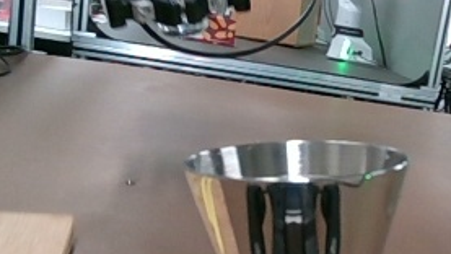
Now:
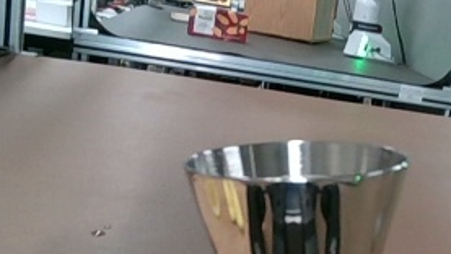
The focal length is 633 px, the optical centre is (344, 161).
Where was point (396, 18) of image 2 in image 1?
[376, 23]
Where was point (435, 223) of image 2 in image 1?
[404, 186]
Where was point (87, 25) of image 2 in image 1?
[85, 29]
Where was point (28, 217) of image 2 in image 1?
[73, 171]
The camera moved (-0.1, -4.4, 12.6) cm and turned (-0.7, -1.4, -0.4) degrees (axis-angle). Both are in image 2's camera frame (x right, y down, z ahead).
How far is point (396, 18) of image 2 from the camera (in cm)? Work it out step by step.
In image 1: (376, 23)
Lens distortion: small
With the camera's turn undone = (376, 23) rotated by (0.7, 1.4, 0.4) degrees = (393, 15)
Parallax in x = 393 − 396 = -3 px, too small to triangulate
Depth ≈ 269.3 cm
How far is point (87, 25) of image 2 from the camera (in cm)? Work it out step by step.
In image 1: (85, 29)
Lens distortion: small
With the camera's turn undone = (85, 29) rotated by (0.7, 1.4, 0.4) degrees = (103, 20)
Parallax in x = 103 − 87 = 16 px
Pixels from centre = 103 − 344 = -241 px
Depth = (focal length × move right − pixels from centre × move ahead) ÷ parallax = (633 × (-0.1) − (-241) × 12.6) ÷ 16 = (-63.3 − (-3036.6)) ÷ 16 = 2973.3 ÷ 16 = 185.8 cm
